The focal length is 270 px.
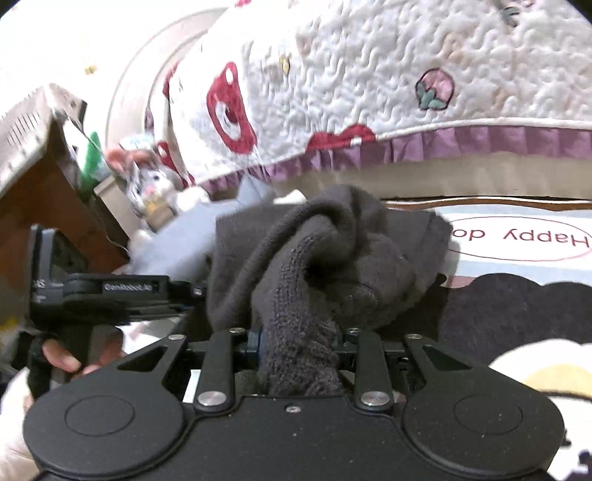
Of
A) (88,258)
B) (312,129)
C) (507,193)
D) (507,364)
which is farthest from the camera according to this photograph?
(88,258)

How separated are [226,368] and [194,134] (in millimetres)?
887

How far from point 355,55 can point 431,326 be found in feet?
1.38

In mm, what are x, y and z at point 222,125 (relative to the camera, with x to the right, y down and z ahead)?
(-198, -366, 686)

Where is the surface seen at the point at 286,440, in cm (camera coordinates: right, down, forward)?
(-0.1, 3.6, 4.6)

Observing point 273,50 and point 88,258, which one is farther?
point 88,258

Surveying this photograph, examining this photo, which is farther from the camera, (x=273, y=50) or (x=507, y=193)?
(x=273, y=50)

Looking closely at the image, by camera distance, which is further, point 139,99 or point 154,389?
point 139,99

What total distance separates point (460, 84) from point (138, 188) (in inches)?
36.83

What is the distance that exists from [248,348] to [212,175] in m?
0.82

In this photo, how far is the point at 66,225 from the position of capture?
0.59 meters

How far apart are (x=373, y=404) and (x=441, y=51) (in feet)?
1.42

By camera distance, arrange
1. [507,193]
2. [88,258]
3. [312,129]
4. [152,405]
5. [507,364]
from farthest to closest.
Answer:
[88,258]
[312,129]
[507,193]
[507,364]
[152,405]

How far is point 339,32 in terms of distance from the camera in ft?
1.11

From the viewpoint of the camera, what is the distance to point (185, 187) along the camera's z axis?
929 mm

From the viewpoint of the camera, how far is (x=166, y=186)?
84.5cm

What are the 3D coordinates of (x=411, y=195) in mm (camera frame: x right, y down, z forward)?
(228, -119, 491)

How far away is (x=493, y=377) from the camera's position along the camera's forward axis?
2.21 inches

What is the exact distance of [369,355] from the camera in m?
0.08

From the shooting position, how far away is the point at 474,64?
24.9 cm

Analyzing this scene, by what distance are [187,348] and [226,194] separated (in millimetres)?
816

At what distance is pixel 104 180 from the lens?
845mm

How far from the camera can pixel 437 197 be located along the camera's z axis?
1.489 feet
